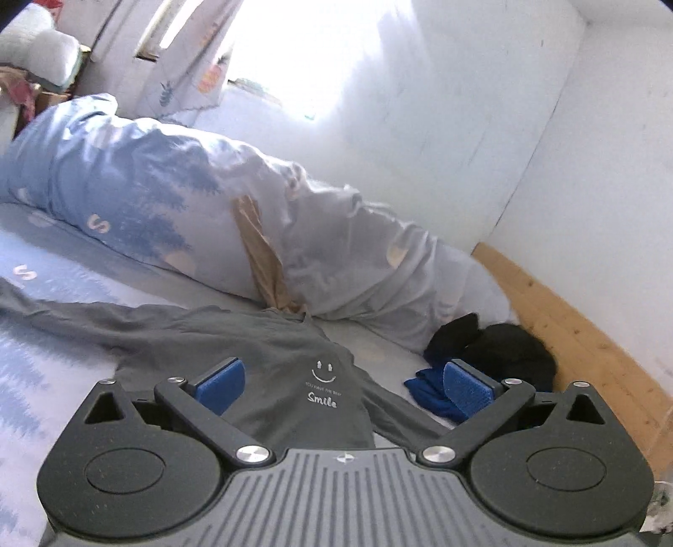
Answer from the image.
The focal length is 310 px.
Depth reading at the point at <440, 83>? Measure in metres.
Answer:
1.185
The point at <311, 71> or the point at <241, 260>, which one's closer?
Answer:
point at <241, 260>
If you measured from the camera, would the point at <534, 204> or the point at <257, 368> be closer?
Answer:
point at <257, 368>
